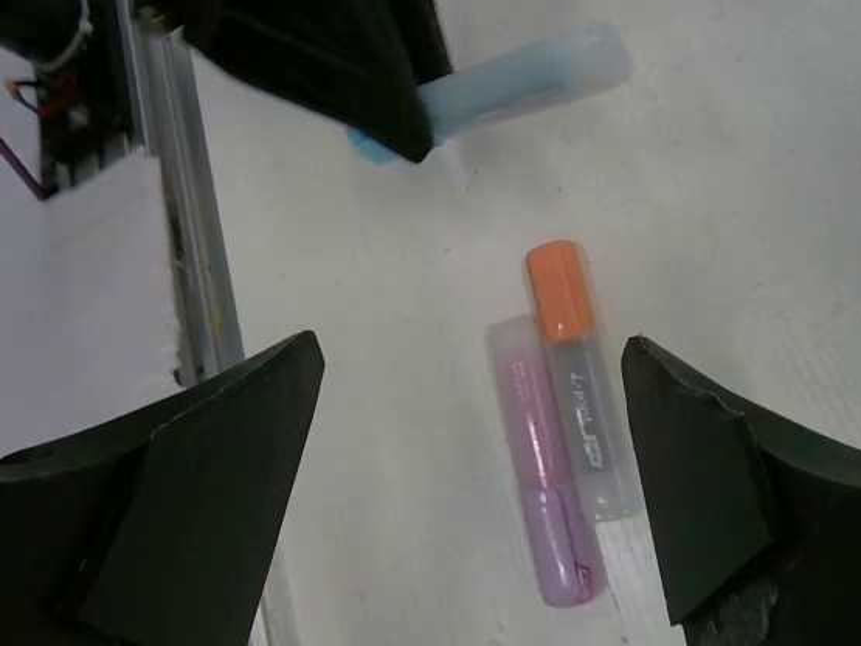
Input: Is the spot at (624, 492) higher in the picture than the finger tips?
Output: no
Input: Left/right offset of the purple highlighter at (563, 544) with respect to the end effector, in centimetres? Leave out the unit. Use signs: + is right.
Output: +3.3
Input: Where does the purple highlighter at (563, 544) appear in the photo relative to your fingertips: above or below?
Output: below
